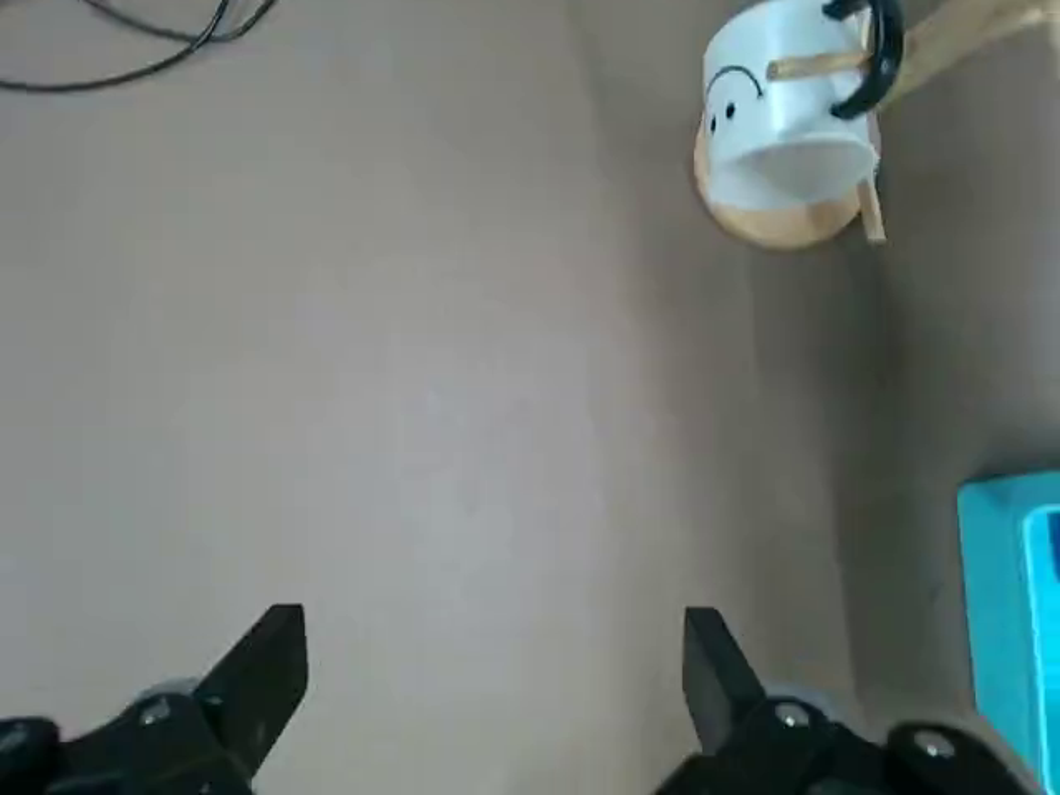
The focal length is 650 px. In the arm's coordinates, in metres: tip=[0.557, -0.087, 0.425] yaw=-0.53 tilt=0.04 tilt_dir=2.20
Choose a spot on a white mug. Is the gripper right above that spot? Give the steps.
White mug: pixel (785, 144)
Spot straight below the gripper: (549, 411)
Error right in the picture ≈ 0.132 m
Error up in the picture ≈ 0.168 m
Picture right, in the arm's axes = (cos(yaw), sin(yaw)) = (cos(-0.53), sin(-0.53)) = (0.863, -0.506)
Picture up, in the arm's axes = (-sin(yaw), cos(yaw)) = (0.506, 0.863)
Move = error right * picture right + error up * picture up = 0.132 * (0.863, -0.506) + 0.168 * (0.506, 0.863) = (0.199, 0.078) m
Goal = tip + move = (0.557, -0.087) + (0.199, 0.078) = (0.756, -0.009) m
Distance to move = sqrt(0.199^2 + 0.078^2) = 0.214 m
Lined up (within 0.02 m)? 0.214 >= 0.02, so no
